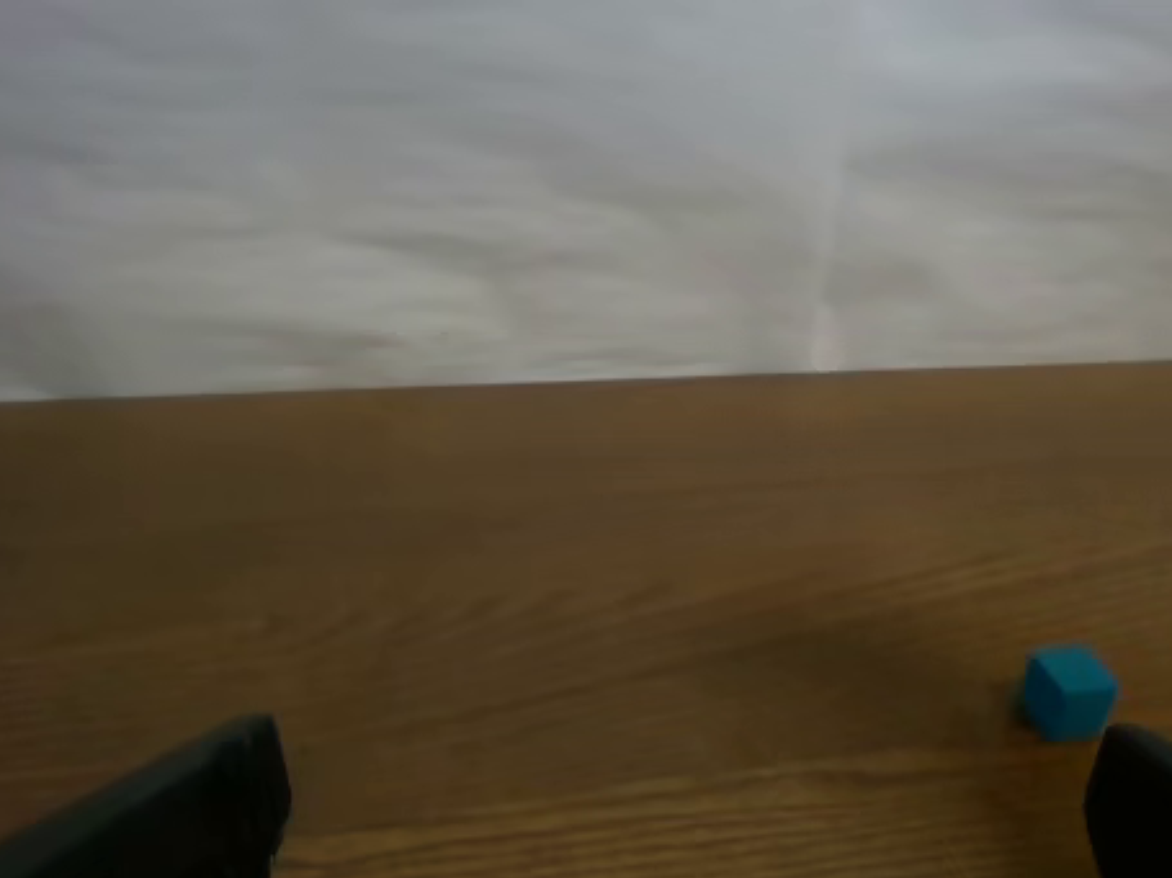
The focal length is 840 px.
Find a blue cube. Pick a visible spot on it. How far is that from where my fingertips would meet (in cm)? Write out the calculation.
Where the fingertips would meet: pixel (679, 774), depth: about 9.6 cm
Blue cube: pixel (1062, 693), depth: about 33.4 cm
Forward = object depth - fingertip depth = 33.4 - 9.6 = 23.8 cm
Right of the fingertips: about 15.5 cm
Down from the fingertips: about 5.6 cm
Straight-line distance = sqrt(forward^2 + right^2 + down^2) = sqrt(23.8^2 + 15.5^2 + 5.6^2) = 28.9 cm
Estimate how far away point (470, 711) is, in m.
0.345
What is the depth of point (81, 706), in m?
0.336
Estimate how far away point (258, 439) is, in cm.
54.3
